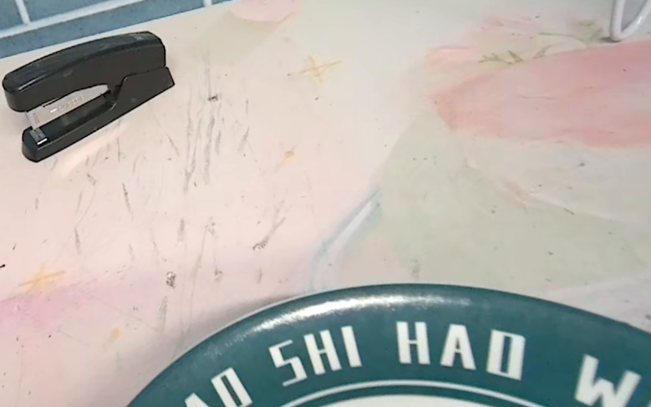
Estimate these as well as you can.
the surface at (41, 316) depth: 9.1 in
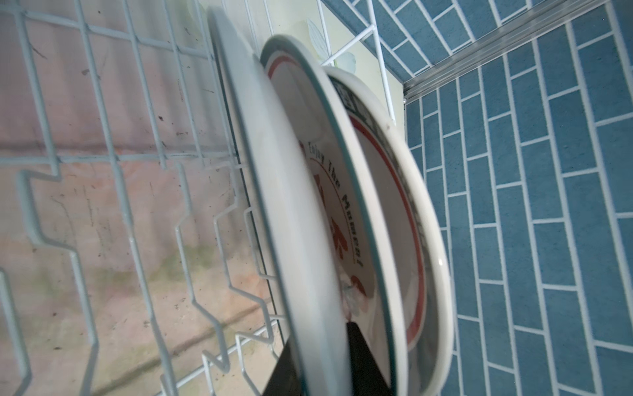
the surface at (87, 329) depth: 5.6 in
